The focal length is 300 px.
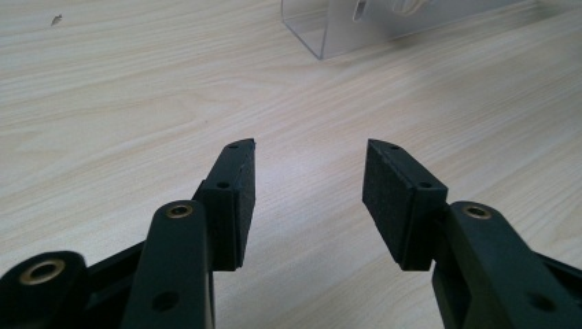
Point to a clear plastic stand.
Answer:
(343, 32)

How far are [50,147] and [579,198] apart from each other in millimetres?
307

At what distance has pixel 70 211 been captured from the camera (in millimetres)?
144

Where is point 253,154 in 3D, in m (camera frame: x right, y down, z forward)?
(-0.013, -0.004, 0.109)

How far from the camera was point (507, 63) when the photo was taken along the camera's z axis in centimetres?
25.4

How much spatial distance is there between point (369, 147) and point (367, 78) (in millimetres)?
133

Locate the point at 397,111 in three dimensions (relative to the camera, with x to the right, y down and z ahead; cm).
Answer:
(7.5, -3.6, 20.6)

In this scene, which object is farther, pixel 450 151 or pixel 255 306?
pixel 450 151

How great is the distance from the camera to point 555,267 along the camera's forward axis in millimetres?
64

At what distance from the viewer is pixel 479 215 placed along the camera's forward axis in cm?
7.1

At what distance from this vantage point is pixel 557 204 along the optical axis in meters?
0.170

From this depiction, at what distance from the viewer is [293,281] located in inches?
5.23

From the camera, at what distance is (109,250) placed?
5.29 inches

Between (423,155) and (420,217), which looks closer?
(420,217)

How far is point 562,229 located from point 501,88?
121 mm

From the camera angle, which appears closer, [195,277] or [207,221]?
[195,277]

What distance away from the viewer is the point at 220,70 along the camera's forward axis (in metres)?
0.215

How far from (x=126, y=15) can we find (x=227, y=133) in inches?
6.25
